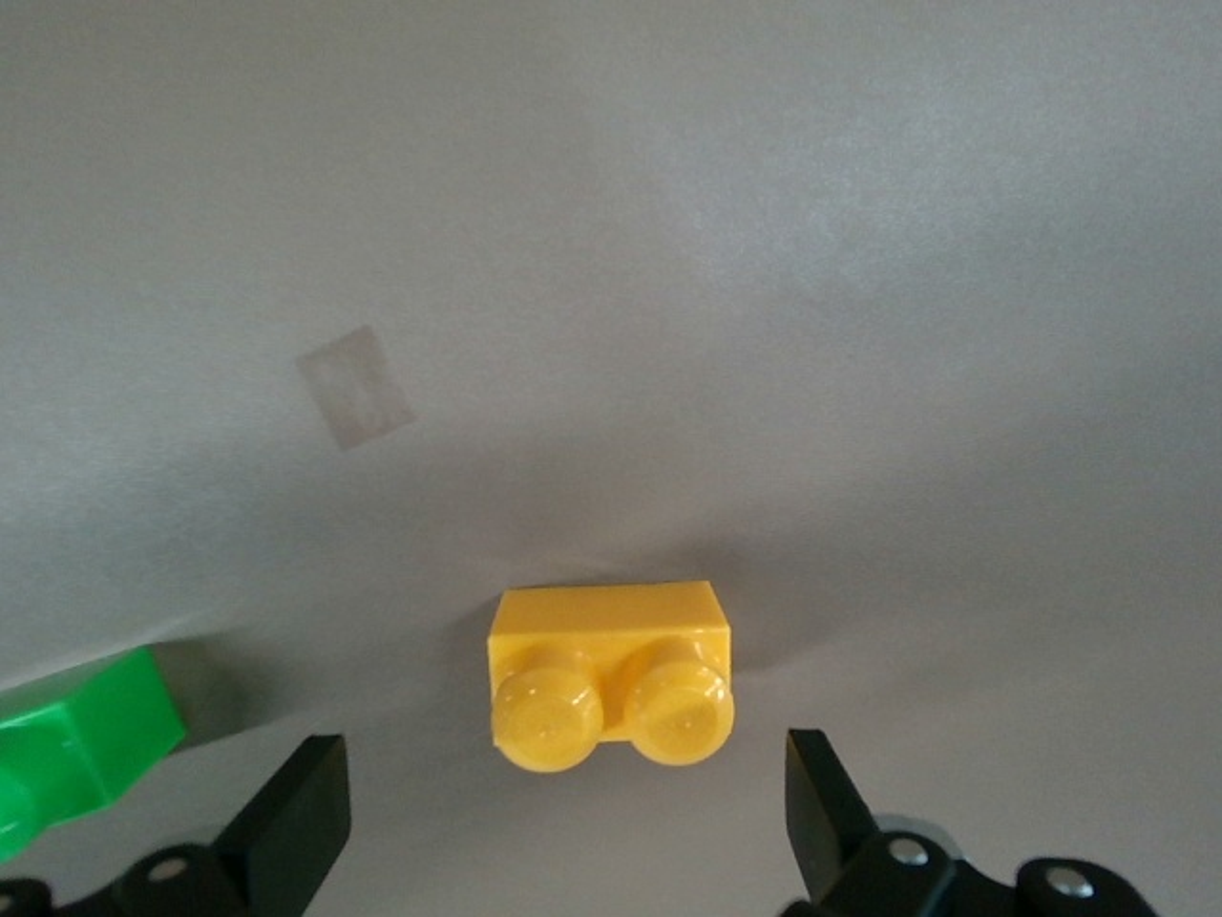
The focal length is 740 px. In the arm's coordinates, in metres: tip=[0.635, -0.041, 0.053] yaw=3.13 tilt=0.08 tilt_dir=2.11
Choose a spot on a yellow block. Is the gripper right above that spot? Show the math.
Yellow block: at (611, 673)
Going straight down, the gripper lands at: (571, 727)
Error right in the image ≈ 0.011 m
Error up in the image ≈ 0.006 m
Image right, in the arm's axes = (cos(yaw), sin(yaw)) = (cos(3.13), sin(3.13)) = (-1.000, 0.012)
Image up, in the arm's axes = (-sin(yaw), cos(yaw)) = (-0.012, -1.000)
Move = error right × image right + error up × image up = 0.011 × (-1.000, 0.012) + 0.006 × (-0.012, -1.000) = (-0.011, -0.006) m
Goal = tip + move = (0.635, -0.041) + (-0.011, -0.006) = (0.624, -0.047) m
Length of the move = √((-0.011)² + (-0.006)²) = 0.013 m
Lined up (within 0.02 m)? 0.013 < 0.02, so yes
